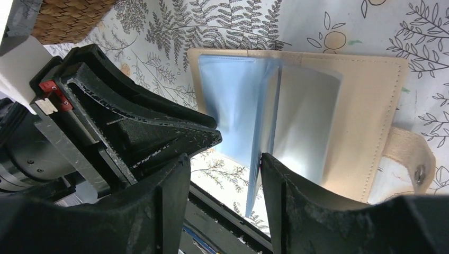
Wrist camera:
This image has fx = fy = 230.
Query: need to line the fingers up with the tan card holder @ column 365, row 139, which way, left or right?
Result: right
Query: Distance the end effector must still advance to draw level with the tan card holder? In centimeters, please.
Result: around 0.8 centimetres
